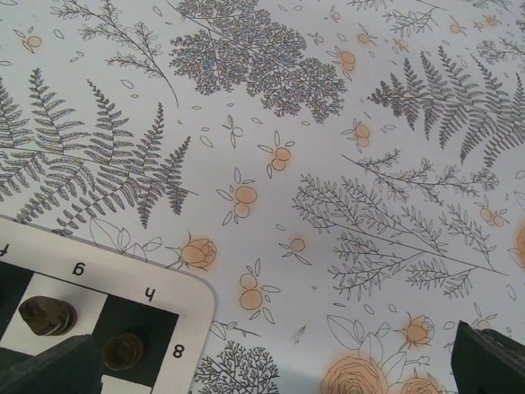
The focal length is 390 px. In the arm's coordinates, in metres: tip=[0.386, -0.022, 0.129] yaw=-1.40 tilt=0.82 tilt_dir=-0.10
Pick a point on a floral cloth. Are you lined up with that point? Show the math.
Floral cloth: pixel (305, 148)
Spot straight below the gripper: (227, 354)
Offset right in the image ≈ 0.044 m
Offset up in the image ≈ 0.125 m
Image right, in the arm's axes = (cos(yaw), sin(yaw)) = (cos(-1.40), sin(-1.40)) = (0.170, -0.985)
Image up, in the arm's axes = (-sin(yaw), cos(yaw)) = (0.985, 0.170)
Move = offset right × image right + offset up × image up = 0.044 × (0.170, -0.985) + 0.125 × (0.985, 0.170) = (0.131, -0.022) m
Target = tip + move = (0.386, -0.022) + (0.131, -0.022) = (0.517, -0.044) m
Length of the move = √(0.131² + (-0.022)²) = 0.133 m
Lined up (within 0.02 m)? 0.133 ≥ 0.02, so no
